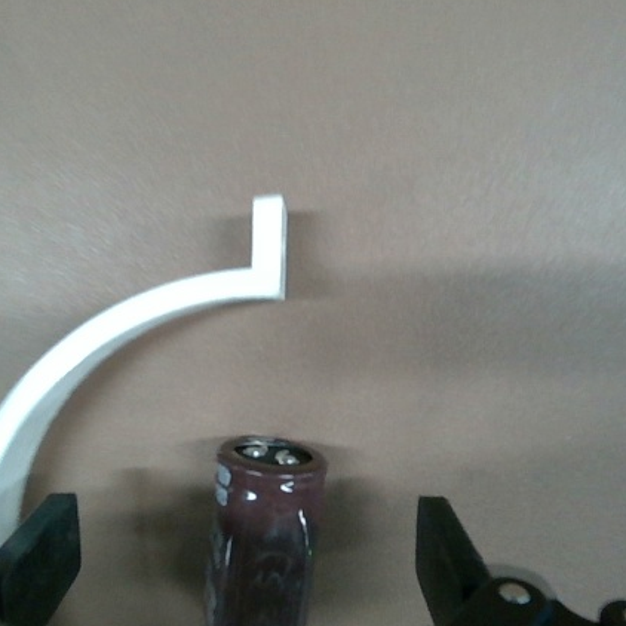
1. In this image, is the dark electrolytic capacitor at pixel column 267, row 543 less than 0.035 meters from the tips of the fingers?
yes
